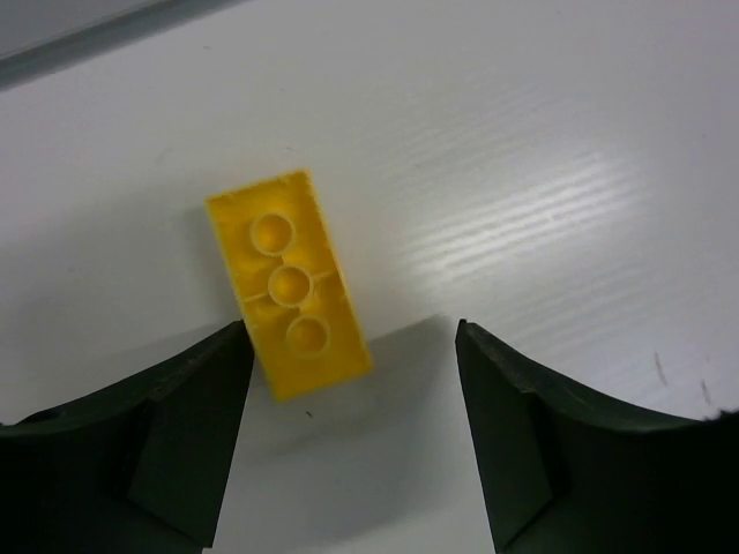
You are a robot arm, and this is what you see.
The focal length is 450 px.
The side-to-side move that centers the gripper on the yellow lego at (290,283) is 1.7 cm left.
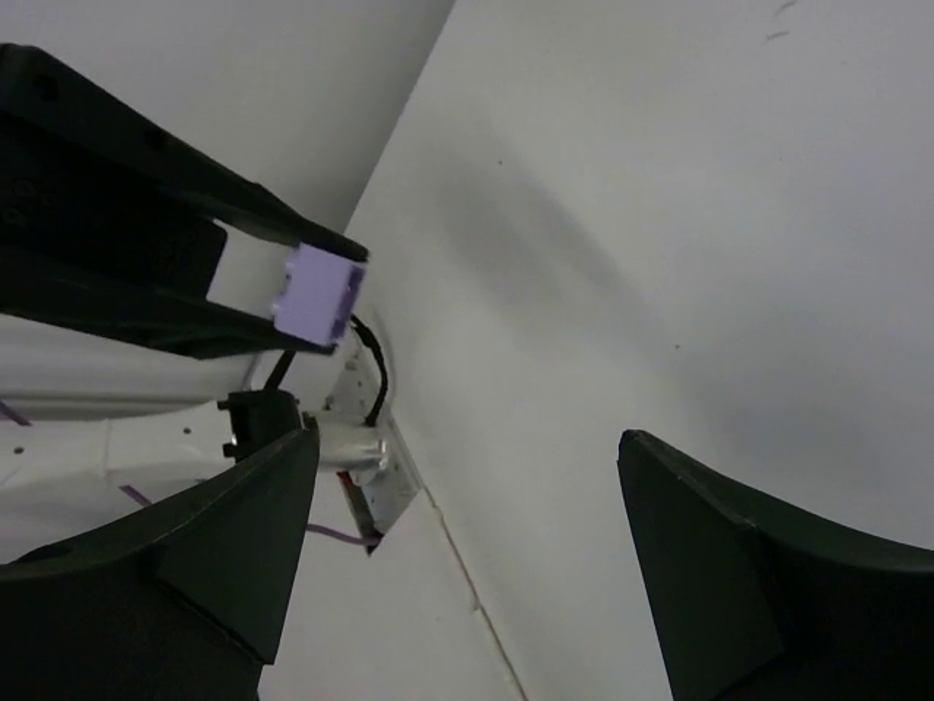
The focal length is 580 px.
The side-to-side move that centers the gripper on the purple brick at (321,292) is 5.2 cm left.
